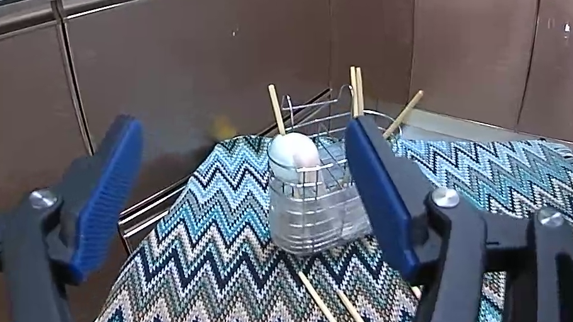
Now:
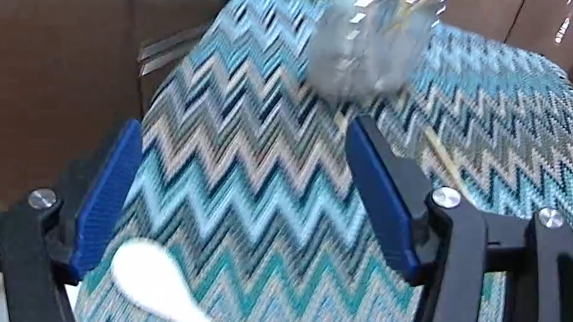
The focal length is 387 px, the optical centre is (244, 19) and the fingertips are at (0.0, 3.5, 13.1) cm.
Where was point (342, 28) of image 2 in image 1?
[293, 192]
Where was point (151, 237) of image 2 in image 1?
out of view
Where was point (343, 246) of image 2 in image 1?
out of view
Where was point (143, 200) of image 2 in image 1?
out of view
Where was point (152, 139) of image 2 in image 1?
[116, 308]
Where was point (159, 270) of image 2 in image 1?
out of view
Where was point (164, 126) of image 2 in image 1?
[127, 298]
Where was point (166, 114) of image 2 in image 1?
[129, 287]
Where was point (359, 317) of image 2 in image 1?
out of view
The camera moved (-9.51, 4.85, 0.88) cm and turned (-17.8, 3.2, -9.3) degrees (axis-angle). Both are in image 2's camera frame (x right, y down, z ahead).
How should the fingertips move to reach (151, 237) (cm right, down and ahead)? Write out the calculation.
In image 1: out of view, so can't triangulate
Depth ≈ 26.3 cm
Right of the camera ≈ -7.3 cm
Down from the camera ≈ 17.2 cm
Offset = (right, down, depth) - fingertips = (-7.3, 17.2, 26.3) - (0.0, 3.5, 13.1) = (-7.3, 13.7, 13.2) cm
If I closed now, would that point be between the fingertips? no
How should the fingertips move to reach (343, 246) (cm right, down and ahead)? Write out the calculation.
In image 1: out of view, so can't triangulate
Depth ≈ 27.2 cm
Right of the camera ≈ 8.1 cm
Down from the camera ≈ 18.7 cm
Offset = (right, down, depth) - fingertips = (8.1, 18.7, 27.2) - (0.0, 3.5, 13.1) = (8.1, 15.2, 14.1) cm
If I closed now, would that point be between the fingertips? no
